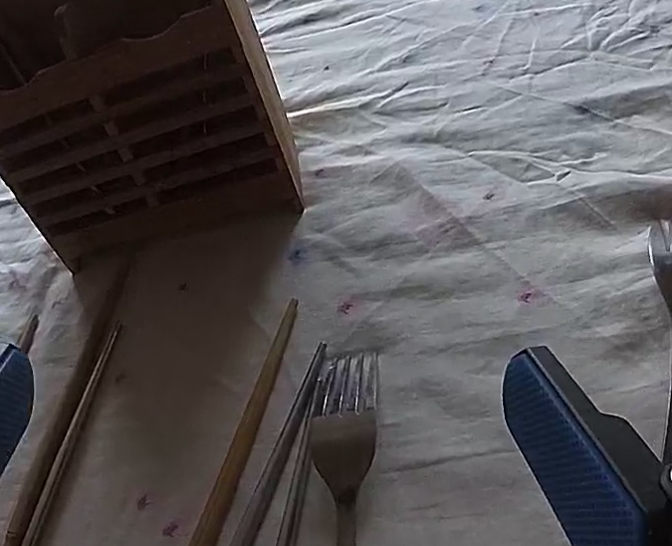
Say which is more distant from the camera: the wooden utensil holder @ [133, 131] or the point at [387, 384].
Looks like the wooden utensil holder @ [133, 131].
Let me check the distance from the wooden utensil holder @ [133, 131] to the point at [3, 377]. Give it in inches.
7.9 inches or so.
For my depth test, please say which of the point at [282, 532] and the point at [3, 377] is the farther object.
The point at [282, 532], it's more distant.
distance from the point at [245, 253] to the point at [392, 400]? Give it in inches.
Somewhere around 4.6 inches.
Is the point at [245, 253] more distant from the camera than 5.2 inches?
Yep
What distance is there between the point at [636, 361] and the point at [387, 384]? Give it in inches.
About 3.7 inches.
